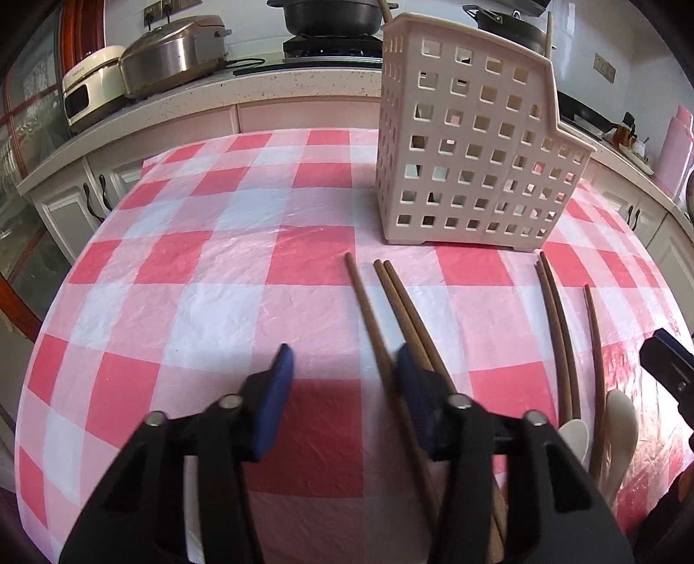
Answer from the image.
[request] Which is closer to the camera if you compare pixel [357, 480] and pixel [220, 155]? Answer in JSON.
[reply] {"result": "pixel [357, 480]"}
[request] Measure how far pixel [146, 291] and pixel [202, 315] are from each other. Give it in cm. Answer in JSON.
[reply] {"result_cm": 6.0}
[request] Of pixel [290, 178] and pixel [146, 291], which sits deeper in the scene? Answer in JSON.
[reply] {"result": "pixel [290, 178]"}
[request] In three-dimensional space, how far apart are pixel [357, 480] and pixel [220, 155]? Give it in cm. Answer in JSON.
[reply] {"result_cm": 36.9}
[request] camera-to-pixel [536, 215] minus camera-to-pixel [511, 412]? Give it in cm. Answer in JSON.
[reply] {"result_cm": 5.1}
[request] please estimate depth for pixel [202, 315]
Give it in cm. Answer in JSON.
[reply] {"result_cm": 14.4}
